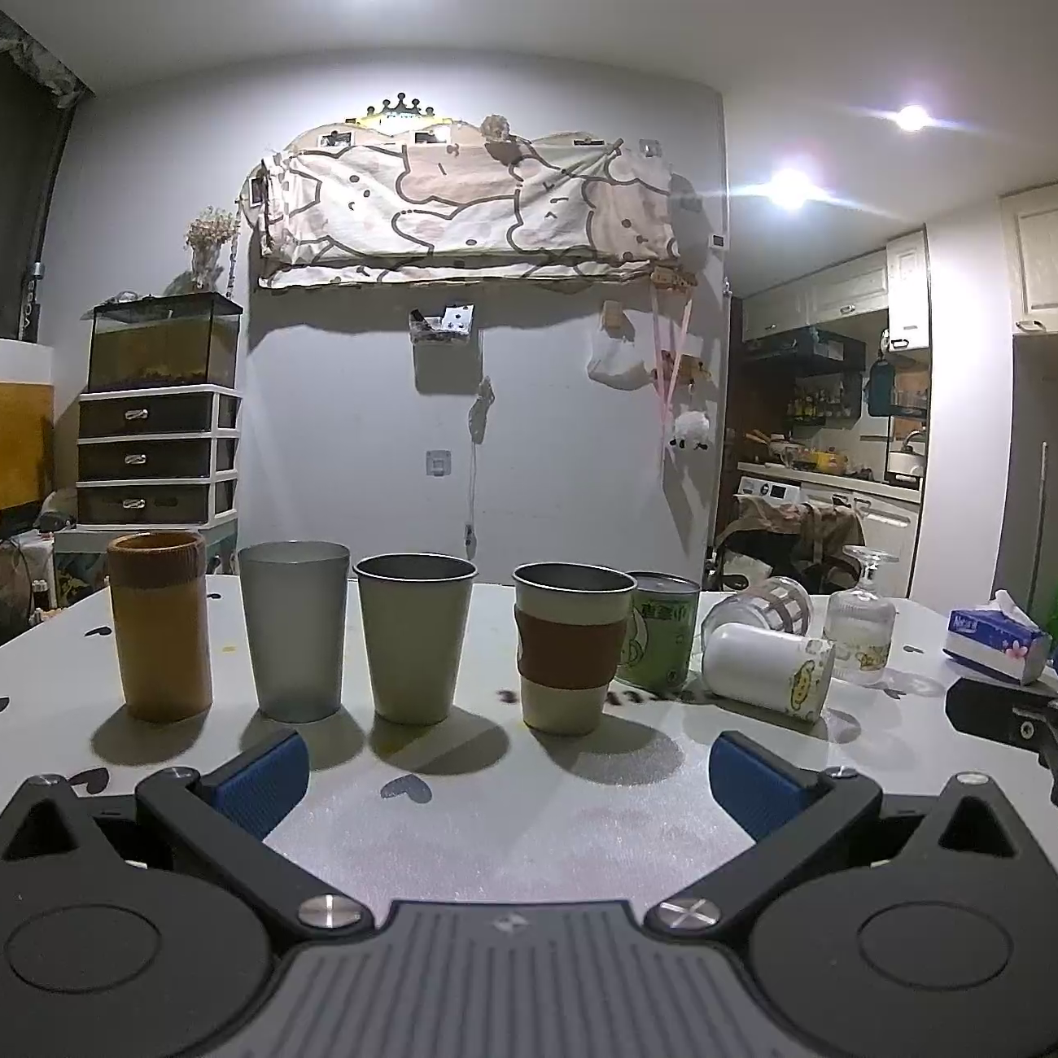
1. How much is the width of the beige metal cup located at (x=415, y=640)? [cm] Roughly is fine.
6 cm
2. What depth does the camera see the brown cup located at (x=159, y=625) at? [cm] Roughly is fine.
34 cm
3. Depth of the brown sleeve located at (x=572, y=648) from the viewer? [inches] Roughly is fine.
15 in
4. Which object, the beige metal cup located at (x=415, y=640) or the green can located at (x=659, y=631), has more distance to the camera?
the green can
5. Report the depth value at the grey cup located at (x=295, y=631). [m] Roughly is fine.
0.37 m
